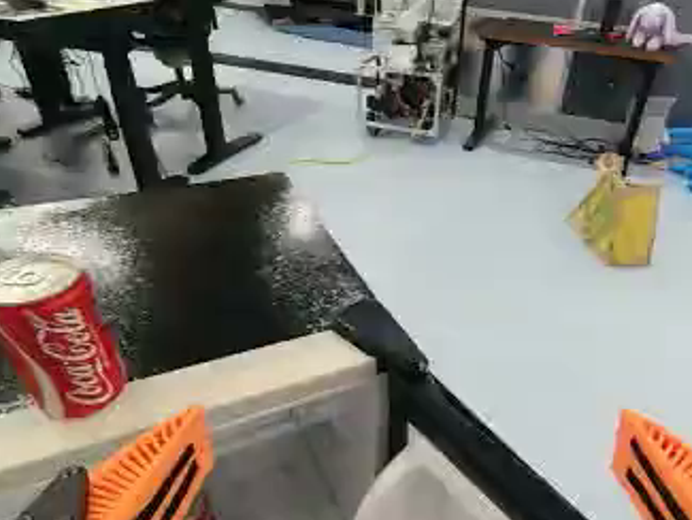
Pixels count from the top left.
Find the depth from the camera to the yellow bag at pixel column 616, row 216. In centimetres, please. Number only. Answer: 207.0
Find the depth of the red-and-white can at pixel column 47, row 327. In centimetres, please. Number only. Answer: 31.0
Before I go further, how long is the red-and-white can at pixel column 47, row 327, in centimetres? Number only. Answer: 11.3
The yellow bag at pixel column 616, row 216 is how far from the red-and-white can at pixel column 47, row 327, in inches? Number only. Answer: 82.3
